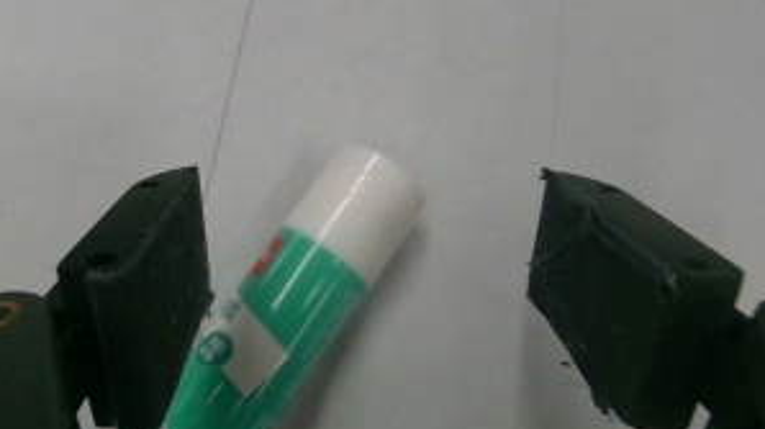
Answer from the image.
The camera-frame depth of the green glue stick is 0.117m.
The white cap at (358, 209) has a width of 0.024m.
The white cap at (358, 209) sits 0.123m from the camera.
